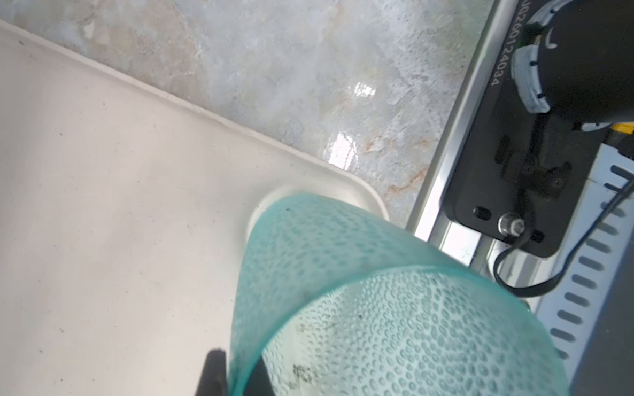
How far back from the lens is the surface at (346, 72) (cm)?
20.4 centimeters.
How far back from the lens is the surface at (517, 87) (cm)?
22.1 centimeters.
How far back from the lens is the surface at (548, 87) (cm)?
21.0 centimeters.
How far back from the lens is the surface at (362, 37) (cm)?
20.3 centimeters.
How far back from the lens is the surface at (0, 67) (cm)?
14.9 centimeters.
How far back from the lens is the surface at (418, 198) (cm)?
22.9 centimeters.
